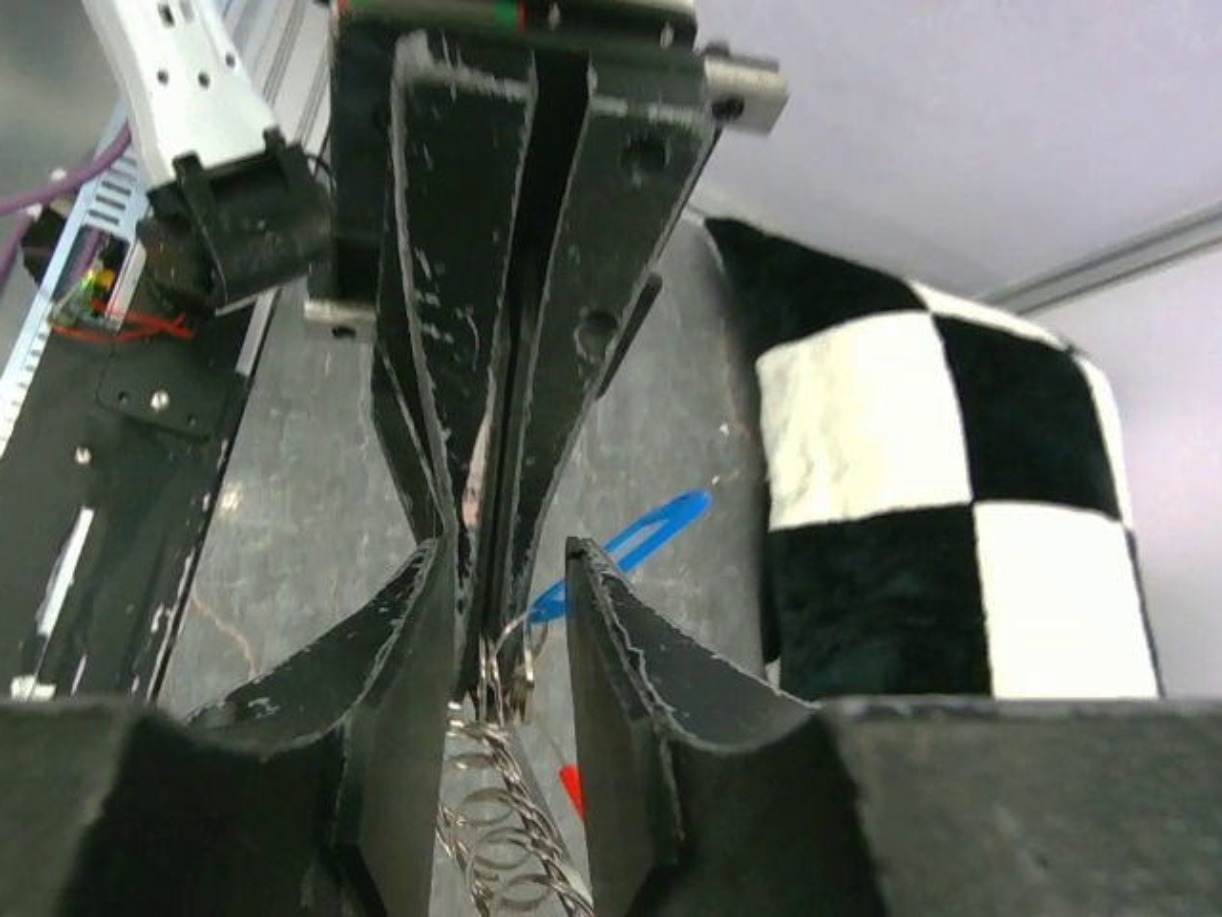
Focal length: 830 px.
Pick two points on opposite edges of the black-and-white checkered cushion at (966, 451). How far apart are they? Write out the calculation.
True size ≈ 28.1 cm
Edges: (770, 483), (1117, 428)
Size in pixels = √((1117 - 770)² + (483 - 428)²) = 351 px
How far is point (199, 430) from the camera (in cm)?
50.2
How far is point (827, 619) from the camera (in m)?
0.613
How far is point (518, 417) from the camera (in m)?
0.155
